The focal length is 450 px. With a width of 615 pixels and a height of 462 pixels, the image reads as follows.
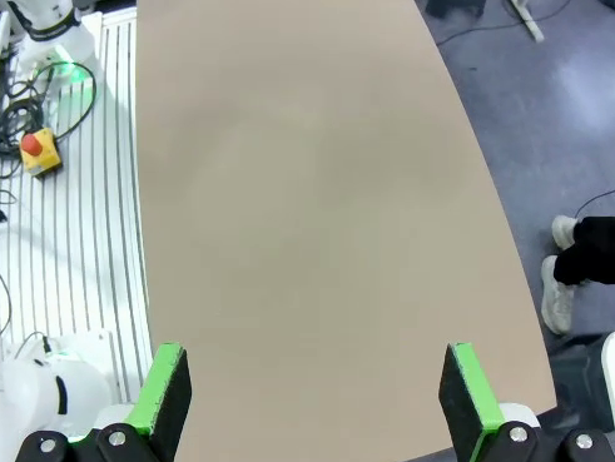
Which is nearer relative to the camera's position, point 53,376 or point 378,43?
point 53,376

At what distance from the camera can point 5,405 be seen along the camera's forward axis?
16.42 inches

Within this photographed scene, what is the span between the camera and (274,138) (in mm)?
757

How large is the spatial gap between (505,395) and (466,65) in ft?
5.816

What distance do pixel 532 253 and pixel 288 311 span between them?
4.527ft

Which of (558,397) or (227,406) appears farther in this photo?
(558,397)

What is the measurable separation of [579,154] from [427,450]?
1.803m

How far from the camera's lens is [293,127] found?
0.766 metres

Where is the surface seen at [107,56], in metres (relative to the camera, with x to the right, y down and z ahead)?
(-0.489, -0.428, 0.979)

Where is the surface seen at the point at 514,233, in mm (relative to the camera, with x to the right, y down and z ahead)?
(833, 8, 1698)

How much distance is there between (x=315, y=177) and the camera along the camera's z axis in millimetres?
736

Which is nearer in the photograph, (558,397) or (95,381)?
(95,381)

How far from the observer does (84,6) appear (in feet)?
6.525

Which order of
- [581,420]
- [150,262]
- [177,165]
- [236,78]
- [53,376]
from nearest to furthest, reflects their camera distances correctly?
[53,376], [150,262], [177,165], [236,78], [581,420]

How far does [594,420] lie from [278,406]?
1.044m

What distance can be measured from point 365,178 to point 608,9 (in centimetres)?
279.9

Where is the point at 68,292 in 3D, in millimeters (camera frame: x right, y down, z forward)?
(-462, 117, 787)

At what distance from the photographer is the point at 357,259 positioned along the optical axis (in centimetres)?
69.2

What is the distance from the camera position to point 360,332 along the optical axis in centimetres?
65.5

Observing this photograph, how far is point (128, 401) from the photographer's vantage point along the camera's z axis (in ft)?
2.391

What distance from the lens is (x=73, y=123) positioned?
2.990ft

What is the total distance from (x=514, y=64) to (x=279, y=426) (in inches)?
82.60

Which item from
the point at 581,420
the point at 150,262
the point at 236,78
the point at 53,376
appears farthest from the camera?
the point at 581,420
